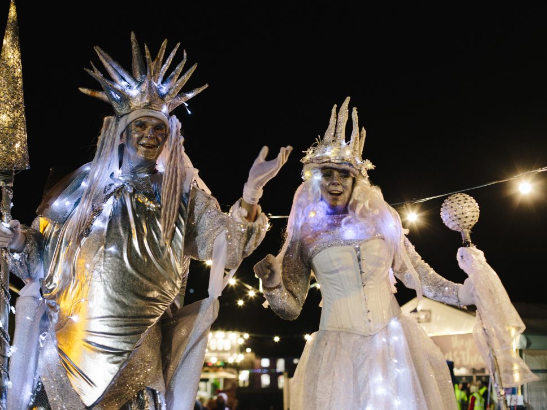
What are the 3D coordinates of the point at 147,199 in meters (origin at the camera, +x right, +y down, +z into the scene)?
(-0.62, -0.03, 2.79)

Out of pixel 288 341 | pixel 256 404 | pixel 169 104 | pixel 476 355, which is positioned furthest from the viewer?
pixel 288 341

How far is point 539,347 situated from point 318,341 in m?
6.13

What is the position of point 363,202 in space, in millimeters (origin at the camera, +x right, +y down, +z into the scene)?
(599, -17, 3827)

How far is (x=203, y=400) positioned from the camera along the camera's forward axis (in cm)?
1021

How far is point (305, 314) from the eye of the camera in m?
18.8

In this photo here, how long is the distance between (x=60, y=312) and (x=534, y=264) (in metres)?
12.5

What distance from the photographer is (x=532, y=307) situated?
31.6 ft

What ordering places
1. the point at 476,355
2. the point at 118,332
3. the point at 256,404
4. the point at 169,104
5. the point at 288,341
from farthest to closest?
the point at 288,341 → the point at 256,404 → the point at 476,355 → the point at 169,104 → the point at 118,332

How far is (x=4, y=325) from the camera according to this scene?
2579mm

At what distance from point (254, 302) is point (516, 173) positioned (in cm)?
1315

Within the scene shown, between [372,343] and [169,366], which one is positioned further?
[372,343]

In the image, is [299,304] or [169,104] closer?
[169,104]

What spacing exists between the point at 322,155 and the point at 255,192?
135 centimetres

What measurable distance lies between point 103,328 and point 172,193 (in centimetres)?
72

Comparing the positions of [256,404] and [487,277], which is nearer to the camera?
[487,277]

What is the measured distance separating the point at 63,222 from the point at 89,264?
0.40 meters

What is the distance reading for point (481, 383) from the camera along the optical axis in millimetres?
8937

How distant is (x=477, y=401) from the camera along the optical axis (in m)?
8.11

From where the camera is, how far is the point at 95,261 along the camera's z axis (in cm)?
260

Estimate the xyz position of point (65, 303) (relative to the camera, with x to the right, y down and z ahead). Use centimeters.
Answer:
(-94, 45, 259)

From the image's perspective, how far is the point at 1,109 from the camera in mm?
2653

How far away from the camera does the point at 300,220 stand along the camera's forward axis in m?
3.86
